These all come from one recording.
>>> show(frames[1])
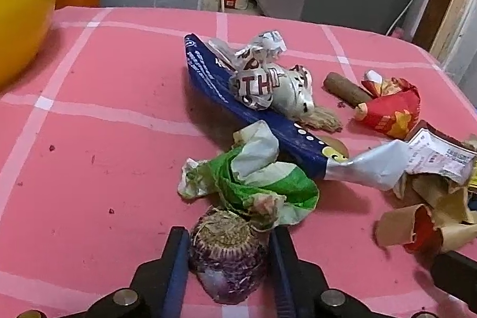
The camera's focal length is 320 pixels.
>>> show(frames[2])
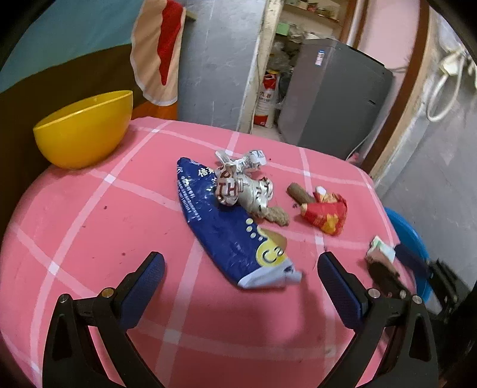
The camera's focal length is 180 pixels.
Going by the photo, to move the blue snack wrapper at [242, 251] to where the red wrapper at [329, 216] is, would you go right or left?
Right.
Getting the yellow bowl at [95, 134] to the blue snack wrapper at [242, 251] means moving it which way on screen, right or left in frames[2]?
Right.
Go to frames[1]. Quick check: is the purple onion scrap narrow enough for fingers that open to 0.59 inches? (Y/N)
N.
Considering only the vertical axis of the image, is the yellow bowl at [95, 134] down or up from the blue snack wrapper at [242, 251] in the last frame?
Up.
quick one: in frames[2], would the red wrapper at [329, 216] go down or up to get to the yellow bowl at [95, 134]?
Up.
